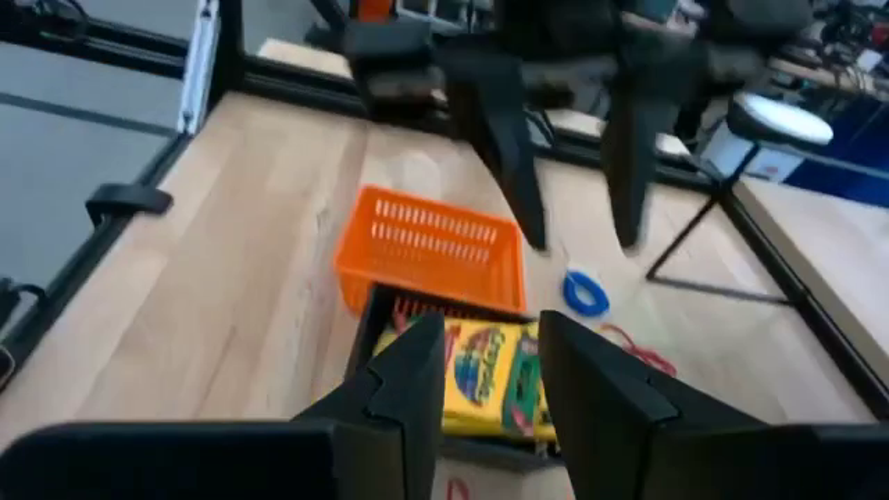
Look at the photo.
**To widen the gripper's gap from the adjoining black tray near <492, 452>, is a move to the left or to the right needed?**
left

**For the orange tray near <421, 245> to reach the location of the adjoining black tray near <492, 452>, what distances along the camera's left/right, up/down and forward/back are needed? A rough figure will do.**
right by 52 mm, then down by 127 mm, then back by 172 mm

